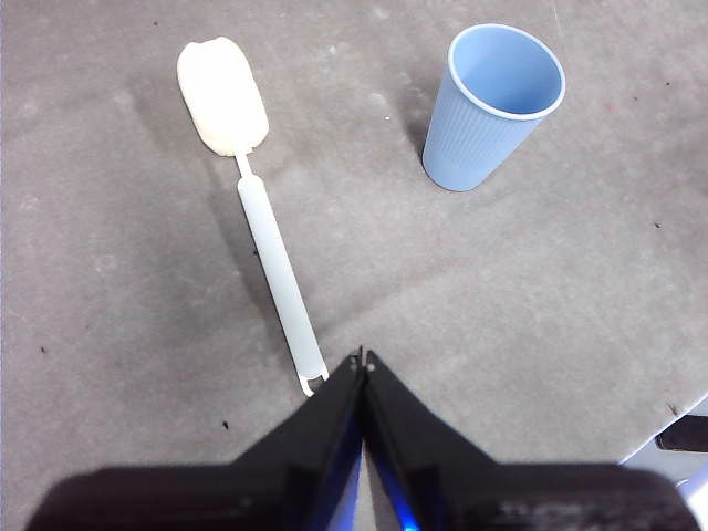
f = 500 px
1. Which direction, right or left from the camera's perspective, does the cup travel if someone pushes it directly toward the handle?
Left
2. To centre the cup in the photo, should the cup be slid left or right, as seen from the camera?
Left
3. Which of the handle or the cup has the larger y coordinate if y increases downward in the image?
The handle
